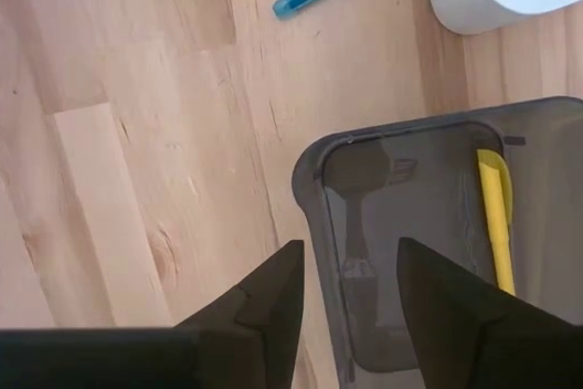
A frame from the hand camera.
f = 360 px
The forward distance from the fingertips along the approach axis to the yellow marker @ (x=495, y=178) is 5 inches.
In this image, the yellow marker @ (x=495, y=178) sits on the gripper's right.
